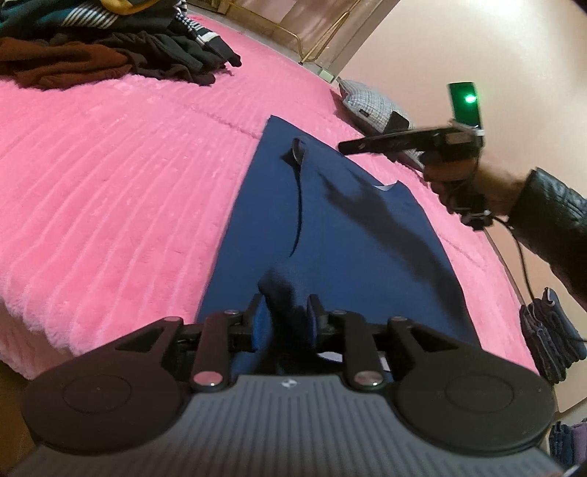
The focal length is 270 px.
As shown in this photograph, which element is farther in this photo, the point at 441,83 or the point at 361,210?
the point at 441,83

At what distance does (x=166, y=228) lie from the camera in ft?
0.64

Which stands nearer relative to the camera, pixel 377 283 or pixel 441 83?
pixel 377 283

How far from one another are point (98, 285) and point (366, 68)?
1.53 m

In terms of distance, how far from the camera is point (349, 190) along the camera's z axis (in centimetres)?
39.0

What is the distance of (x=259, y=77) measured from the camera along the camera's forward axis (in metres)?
0.61

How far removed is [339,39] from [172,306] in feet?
6.18

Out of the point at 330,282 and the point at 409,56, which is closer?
the point at 330,282

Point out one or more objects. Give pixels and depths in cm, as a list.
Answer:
- pink bedspread [109,191]: 17.9 cm
- grey checked pillow [371,102]: 77.7 cm
- navy garment [352,228]: 32.2 cm

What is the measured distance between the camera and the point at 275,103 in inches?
20.81

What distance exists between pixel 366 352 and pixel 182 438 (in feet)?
0.18

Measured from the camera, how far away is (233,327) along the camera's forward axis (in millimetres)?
100

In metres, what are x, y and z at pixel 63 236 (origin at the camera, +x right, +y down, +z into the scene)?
(-0.147, -0.001, 0.134)

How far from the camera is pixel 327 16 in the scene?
140.6cm

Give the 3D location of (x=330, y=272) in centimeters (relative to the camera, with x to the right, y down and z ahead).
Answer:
(3.8, 3.2, 24.6)

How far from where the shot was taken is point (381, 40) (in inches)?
43.62

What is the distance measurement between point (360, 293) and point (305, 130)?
1.228 feet

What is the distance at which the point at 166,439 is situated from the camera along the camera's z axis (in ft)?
0.12
